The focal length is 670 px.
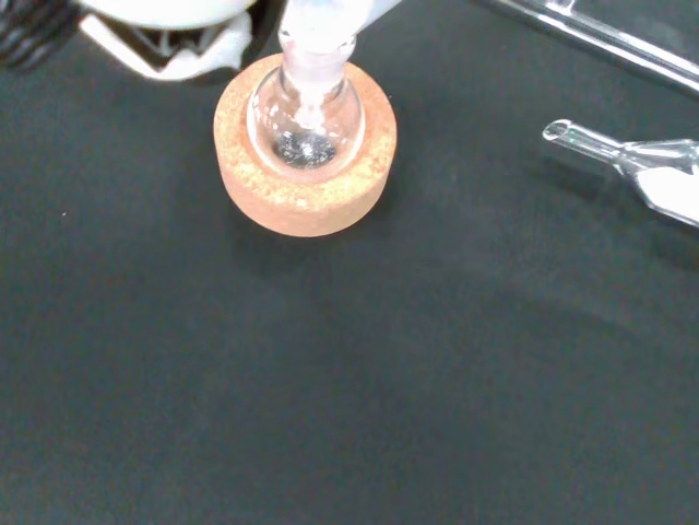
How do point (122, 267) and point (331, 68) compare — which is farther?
point (122, 267)

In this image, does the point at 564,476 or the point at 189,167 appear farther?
the point at 189,167

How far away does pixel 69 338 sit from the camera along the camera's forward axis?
27.6 cm

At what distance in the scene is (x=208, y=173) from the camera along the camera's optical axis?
0.309 meters

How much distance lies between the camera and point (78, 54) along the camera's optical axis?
32.3cm

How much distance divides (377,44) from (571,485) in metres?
0.229

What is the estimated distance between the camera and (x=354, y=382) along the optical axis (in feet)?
0.926

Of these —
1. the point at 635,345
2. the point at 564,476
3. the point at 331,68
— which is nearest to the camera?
the point at 331,68

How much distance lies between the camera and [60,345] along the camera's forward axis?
275mm

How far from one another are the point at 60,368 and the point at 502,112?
23.7 centimetres

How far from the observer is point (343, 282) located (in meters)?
0.297

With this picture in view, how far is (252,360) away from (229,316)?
0.022m

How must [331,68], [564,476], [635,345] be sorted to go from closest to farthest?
[331,68], [564,476], [635,345]

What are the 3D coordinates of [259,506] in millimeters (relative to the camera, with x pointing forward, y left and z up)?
(262, 36, -95)

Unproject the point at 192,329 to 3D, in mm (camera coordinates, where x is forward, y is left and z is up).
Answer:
(283, 68, -28)

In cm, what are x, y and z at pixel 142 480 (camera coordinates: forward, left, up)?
(26.0, 8.1, -8.4)

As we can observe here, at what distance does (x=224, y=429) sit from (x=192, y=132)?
0.138 metres

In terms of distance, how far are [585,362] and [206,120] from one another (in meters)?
0.206

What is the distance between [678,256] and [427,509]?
0.169m

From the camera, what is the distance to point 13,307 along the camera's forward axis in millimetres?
278

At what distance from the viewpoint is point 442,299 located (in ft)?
0.983

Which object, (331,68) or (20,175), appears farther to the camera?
(20,175)

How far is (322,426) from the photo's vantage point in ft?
0.901
